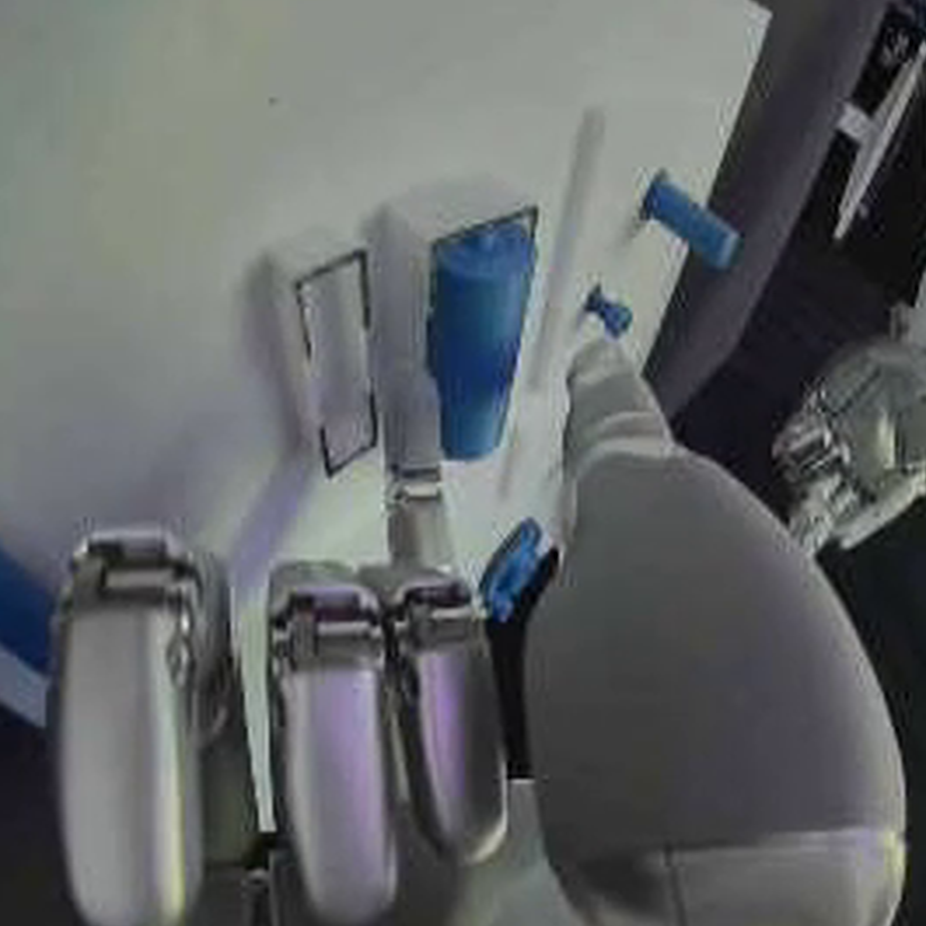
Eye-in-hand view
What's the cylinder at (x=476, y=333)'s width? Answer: 2.5 cm.
